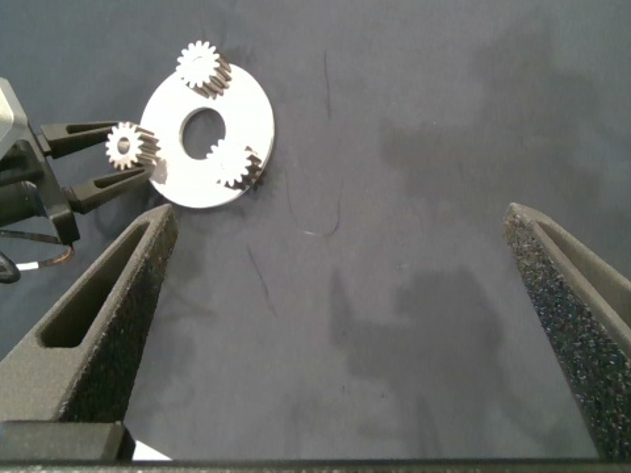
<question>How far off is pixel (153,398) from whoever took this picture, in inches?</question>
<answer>15.6</answer>
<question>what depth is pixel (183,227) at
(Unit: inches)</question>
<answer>15.7</answer>
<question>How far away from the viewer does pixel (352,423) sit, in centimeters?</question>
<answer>34.9</answer>
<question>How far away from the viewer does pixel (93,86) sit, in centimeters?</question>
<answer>43.5</answer>
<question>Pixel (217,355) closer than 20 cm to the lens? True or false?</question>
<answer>false</answer>
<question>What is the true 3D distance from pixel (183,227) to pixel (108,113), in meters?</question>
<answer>0.150</answer>
